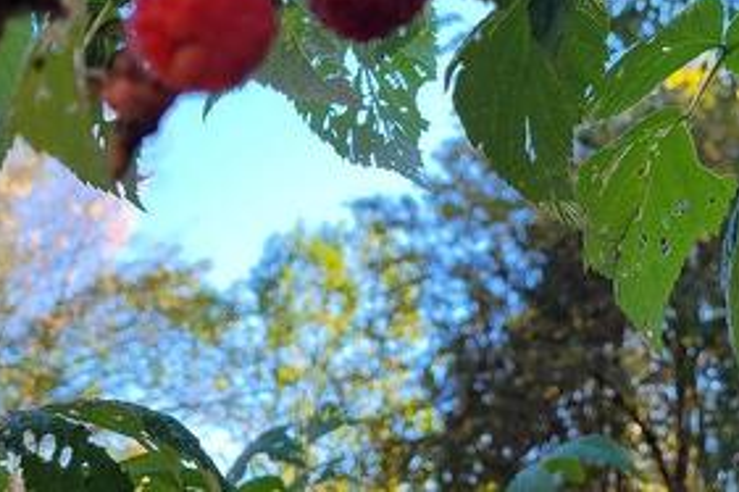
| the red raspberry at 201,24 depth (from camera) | 0.265 meters |
